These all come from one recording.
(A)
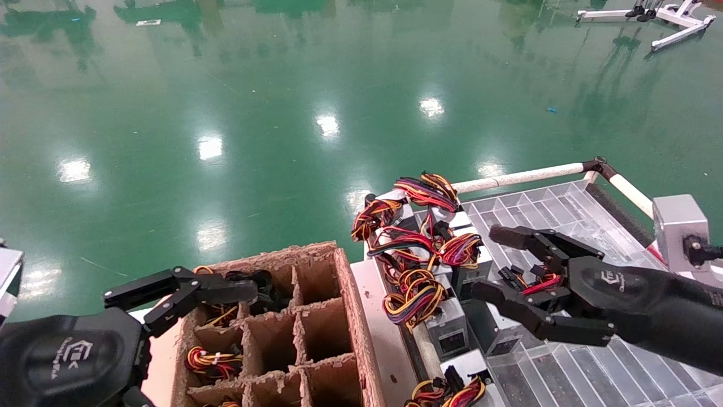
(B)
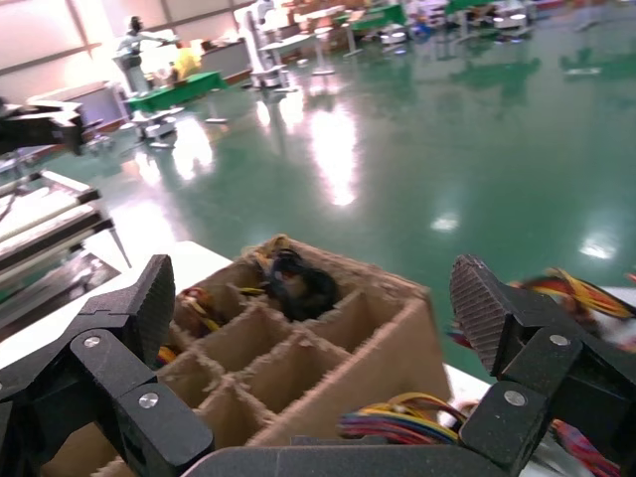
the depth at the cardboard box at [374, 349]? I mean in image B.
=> ~0.393 metres
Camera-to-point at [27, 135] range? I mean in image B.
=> ~0.323 metres
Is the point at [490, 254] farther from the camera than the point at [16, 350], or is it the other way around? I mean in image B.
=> the point at [490, 254]
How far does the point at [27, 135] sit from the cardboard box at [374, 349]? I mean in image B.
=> ~0.340 metres
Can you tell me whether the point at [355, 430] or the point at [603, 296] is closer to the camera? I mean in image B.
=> the point at [355, 430]
